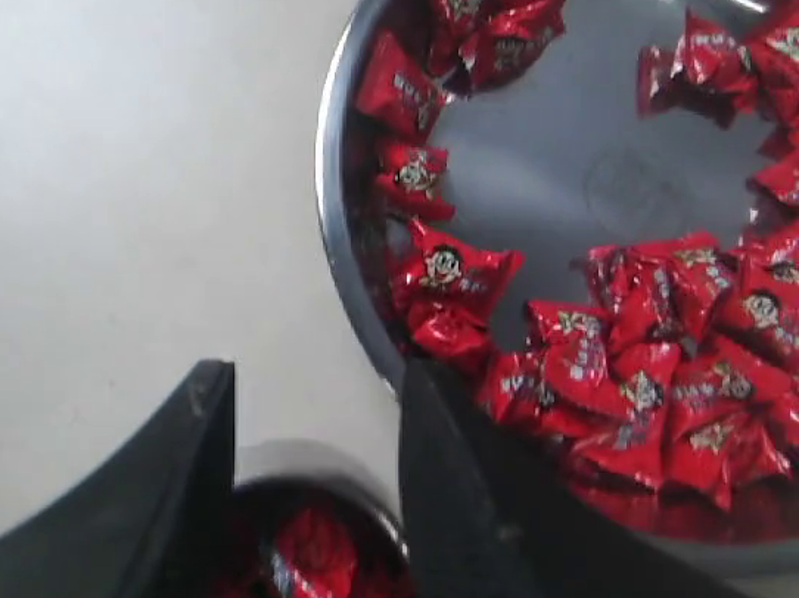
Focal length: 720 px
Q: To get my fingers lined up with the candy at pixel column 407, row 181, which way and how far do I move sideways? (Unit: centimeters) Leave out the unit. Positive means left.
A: -2.9
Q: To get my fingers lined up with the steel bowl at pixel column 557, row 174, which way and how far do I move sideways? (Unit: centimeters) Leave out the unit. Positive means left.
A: -8.8
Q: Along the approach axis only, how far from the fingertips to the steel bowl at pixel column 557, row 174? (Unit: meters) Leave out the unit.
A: 0.155
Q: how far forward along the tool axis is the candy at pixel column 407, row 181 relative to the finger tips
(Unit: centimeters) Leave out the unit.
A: 12.8
